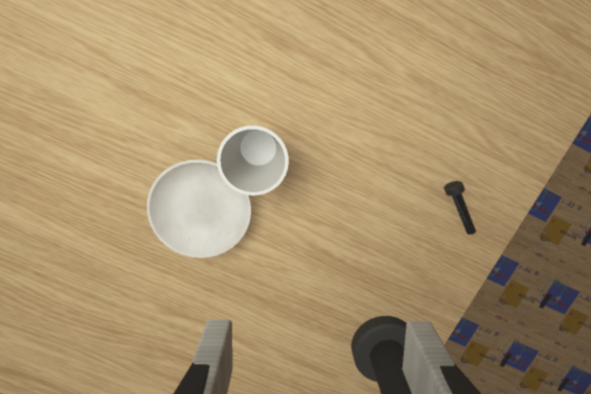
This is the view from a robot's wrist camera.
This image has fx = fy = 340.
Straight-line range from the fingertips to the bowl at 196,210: 0.337 meters.
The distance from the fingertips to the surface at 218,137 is 0.326 meters.
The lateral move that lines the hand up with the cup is 0.056 meters left.
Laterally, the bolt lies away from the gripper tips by 0.199 meters right.
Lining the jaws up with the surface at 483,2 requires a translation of 0.212 meters right and 0.176 meters up.
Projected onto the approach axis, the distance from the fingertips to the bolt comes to 0.301 meters.
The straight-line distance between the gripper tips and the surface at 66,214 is 0.424 meters.
